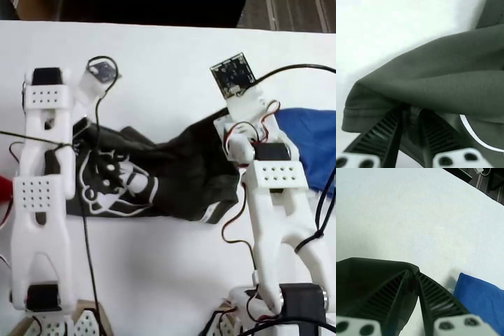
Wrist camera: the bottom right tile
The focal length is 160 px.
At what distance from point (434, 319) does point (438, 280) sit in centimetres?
15.7

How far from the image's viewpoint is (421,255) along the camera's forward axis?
24.3 cm

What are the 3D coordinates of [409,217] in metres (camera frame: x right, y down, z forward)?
(-0.017, -0.057, 0.259)

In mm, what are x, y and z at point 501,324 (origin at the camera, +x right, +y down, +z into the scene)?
(100, 89, 192)

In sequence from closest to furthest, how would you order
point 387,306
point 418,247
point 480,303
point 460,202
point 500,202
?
1. point 387,306
2. point 480,303
3. point 418,247
4. point 460,202
5. point 500,202

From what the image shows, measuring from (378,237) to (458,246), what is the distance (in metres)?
0.132

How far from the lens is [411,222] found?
256 millimetres

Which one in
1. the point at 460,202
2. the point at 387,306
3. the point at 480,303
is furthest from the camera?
the point at 460,202

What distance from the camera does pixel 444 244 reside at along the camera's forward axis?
0.856ft

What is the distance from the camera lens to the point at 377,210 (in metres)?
0.246

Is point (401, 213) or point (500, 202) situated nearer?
point (401, 213)

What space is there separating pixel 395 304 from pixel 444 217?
21.5 cm

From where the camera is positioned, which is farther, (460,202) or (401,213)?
(460,202)

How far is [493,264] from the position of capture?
0.277 m

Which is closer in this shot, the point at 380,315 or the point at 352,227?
the point at 380,315

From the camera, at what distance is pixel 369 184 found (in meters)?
0.258

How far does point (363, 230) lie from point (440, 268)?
0.128 metres

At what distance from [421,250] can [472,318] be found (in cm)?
17.4

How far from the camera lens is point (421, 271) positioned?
233 millimetres

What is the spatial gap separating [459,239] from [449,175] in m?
0.143

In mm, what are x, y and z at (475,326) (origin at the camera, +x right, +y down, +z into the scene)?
(26, 34, 73)

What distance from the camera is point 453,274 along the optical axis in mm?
248

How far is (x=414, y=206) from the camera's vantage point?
269 mm
